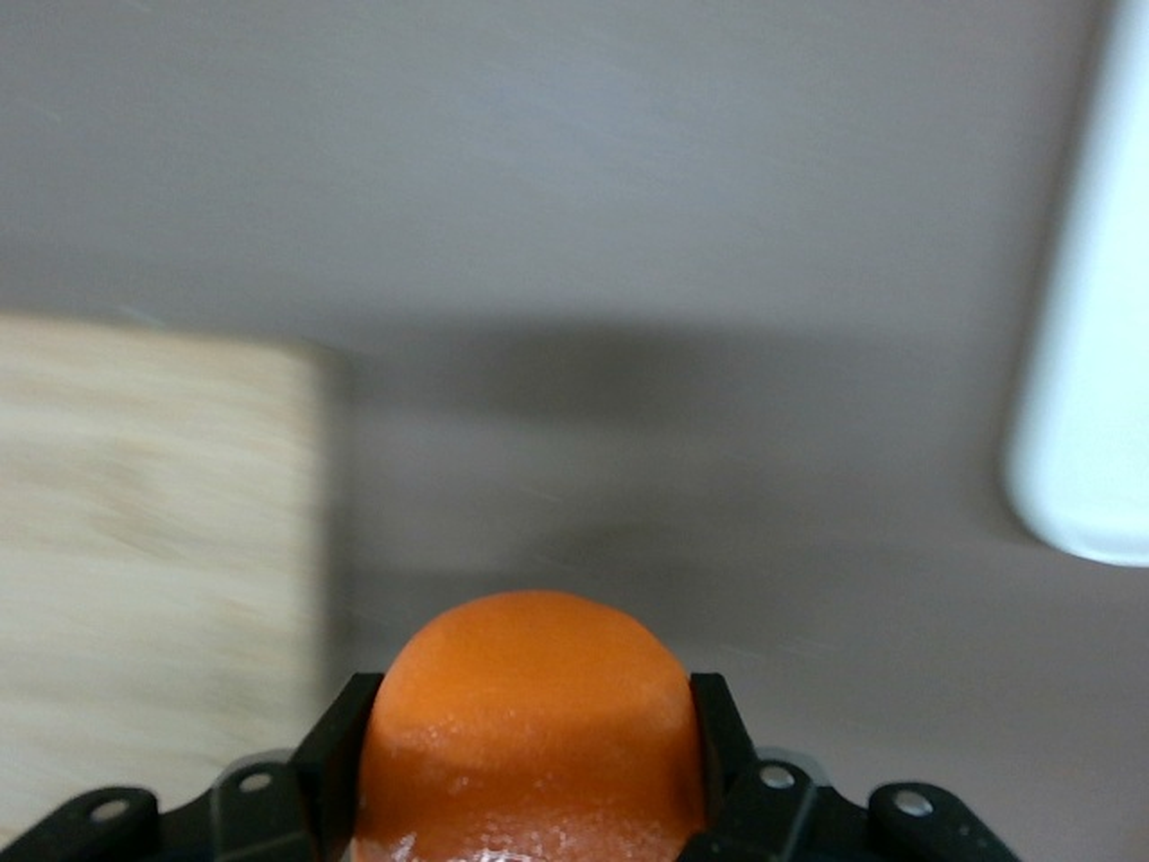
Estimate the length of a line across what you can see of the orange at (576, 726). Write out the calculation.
Physical size ≈ 6.2 cm
Edge pixels: (368, 726), (695, 726)
Apparent size = 695 - 368 = 327 px
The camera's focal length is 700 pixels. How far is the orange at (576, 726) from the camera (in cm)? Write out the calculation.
Distance = focal length × physical size / apparent size = 700 × 6.2 / 327 = 13.3 cm
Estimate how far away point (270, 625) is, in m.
0.23
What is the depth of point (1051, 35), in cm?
19.5
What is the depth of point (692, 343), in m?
0.22
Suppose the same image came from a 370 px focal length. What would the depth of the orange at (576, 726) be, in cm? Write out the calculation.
Distance = focal length × physical size / apparent size = 370 × 6.2 / 327 = 7.0 cm
